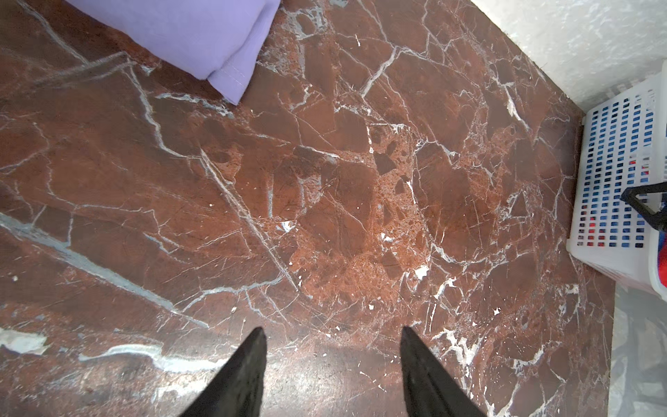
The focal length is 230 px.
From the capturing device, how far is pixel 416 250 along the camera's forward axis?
0.28m

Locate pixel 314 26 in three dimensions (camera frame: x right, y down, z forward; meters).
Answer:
(-0.017, -0.171, 0.236)

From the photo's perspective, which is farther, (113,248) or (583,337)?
(583,337)

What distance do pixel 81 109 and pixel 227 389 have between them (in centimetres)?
20.7

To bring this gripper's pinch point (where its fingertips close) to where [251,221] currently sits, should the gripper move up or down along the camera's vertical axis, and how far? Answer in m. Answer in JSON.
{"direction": "up", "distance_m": 0.039}

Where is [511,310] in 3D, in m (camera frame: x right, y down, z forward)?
(0.272, 0.146, 0.353)

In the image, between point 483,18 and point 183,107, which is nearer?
point 183,107

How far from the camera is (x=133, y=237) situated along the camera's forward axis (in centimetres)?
17.2

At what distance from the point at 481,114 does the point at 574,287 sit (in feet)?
1.21

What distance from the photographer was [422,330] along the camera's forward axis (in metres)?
0.28

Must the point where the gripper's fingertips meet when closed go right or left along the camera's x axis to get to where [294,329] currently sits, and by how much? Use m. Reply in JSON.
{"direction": "left", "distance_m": 0.034}

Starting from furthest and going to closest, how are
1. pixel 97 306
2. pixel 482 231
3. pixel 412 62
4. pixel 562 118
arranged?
pixel 562 118 → pixel 482 231 → pixel 412 62 → pixel 97 306

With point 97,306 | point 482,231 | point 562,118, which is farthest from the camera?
point 562,118

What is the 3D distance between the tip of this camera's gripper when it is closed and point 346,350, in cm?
16.9

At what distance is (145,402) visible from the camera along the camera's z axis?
171 millimetres

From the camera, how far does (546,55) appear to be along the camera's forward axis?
41.2cm

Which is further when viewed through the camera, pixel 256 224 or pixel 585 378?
pixel 585 378

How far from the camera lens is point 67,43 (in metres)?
0.16

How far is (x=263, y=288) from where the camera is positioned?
207 millimetres

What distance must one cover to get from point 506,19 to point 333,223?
43.6 centimetres

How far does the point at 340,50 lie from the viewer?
0.25 metres

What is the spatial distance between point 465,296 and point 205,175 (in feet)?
1.10

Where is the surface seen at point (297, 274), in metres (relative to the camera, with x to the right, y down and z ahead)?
(-0.033, 0.059, 0.221)

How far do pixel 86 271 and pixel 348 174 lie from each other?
8.58 inches

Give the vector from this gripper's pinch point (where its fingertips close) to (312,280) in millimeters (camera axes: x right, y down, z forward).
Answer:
(-18, 15, 132)

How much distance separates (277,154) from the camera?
217mm

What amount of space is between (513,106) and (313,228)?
1.240ft
